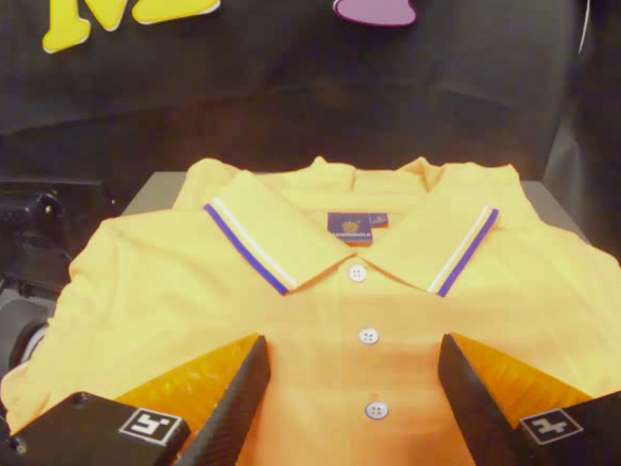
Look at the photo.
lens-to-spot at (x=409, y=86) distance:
553 millimeters
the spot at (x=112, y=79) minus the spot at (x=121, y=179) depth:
-195 millimeters
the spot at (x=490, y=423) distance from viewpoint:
76 millimeters
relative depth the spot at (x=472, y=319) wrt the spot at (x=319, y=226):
-47 millimeters
